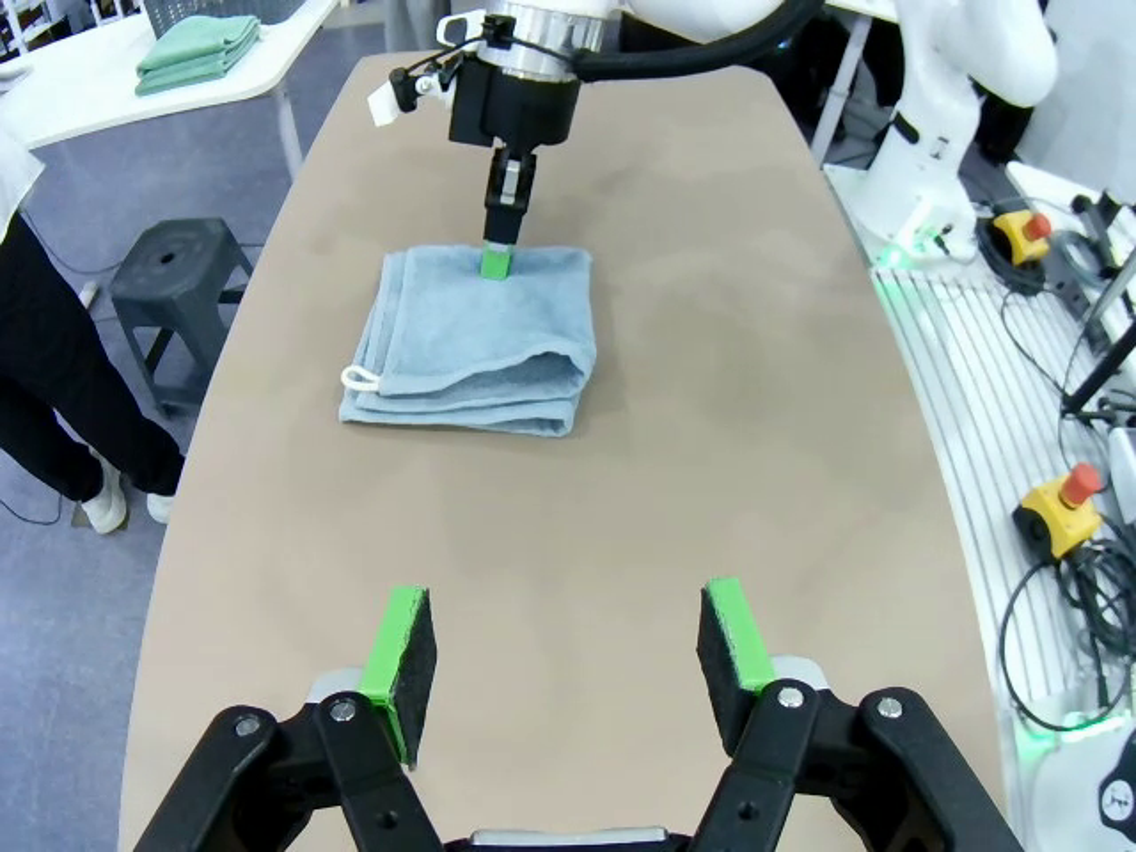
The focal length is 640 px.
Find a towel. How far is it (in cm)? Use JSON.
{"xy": [458, 347], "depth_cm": 50.1}
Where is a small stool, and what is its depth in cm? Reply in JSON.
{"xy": [167, 288], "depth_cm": 116.2}
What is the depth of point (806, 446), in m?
0.472
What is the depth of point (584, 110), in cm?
71.4
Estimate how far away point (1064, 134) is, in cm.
186.7
